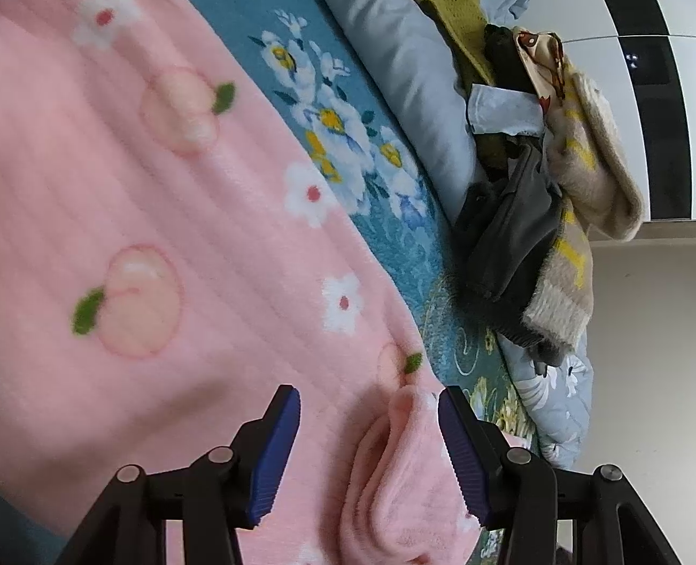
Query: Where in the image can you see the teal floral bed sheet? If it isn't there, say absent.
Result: (360, 186)
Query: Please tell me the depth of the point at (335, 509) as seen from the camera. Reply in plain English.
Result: Maybe 15.9 centimetres.
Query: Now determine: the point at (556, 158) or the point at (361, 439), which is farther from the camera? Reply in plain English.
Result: The point at (556, 158) is deeper.
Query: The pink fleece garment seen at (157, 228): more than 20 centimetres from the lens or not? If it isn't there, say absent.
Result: no
